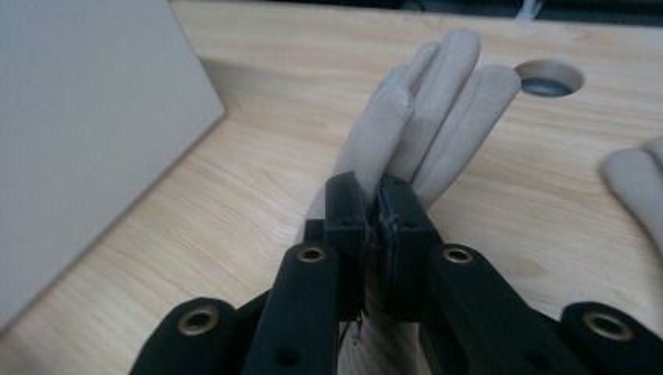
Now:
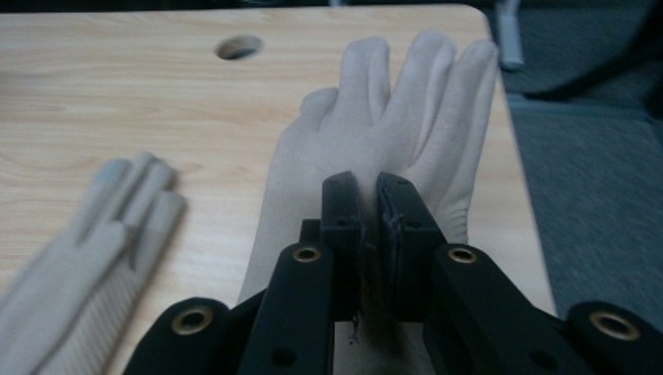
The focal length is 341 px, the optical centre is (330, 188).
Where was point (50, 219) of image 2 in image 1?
hidden
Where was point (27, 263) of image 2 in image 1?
hidden
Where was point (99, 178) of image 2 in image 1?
hidden
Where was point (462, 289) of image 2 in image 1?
on the gripper
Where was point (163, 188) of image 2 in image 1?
hidden
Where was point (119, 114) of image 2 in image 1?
hidden
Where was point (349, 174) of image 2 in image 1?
moved
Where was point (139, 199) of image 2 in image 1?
hidden
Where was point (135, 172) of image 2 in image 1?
hidden
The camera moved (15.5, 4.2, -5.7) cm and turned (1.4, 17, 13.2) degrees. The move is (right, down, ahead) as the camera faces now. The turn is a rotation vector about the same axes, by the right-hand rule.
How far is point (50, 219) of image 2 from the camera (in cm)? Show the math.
In image 1: hidden, so can't triangulate
Estimated depth ≈ 23.5 cm
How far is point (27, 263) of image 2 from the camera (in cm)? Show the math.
In image 1: hidden, so can't triangulate
Estimated depth ≈ 21.0 cm
